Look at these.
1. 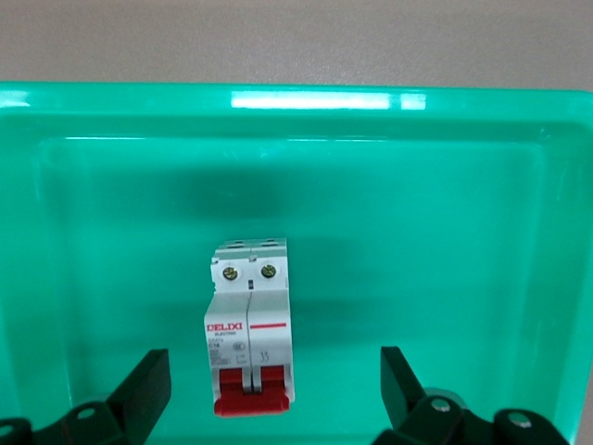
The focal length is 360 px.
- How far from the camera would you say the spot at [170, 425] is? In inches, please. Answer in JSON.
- {"value_in": 9}
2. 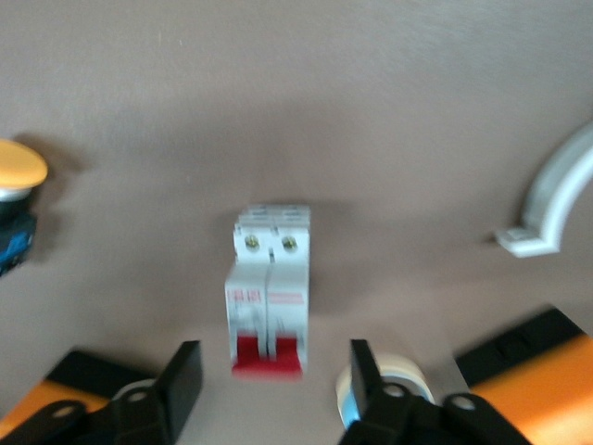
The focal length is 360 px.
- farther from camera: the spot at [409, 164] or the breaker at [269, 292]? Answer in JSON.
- {"value": "spot at [409, 164]"}
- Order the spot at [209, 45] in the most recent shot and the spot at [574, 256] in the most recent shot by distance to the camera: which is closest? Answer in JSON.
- {"value": "spot at [209, 45] in the most recent shot"}
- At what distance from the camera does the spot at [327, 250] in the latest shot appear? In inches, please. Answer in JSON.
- {"value_in": 9}
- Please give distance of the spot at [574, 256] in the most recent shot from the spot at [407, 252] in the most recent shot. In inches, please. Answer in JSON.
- {"value_in": 4}
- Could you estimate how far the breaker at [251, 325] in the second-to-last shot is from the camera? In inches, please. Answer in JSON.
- {"value_in": 6}
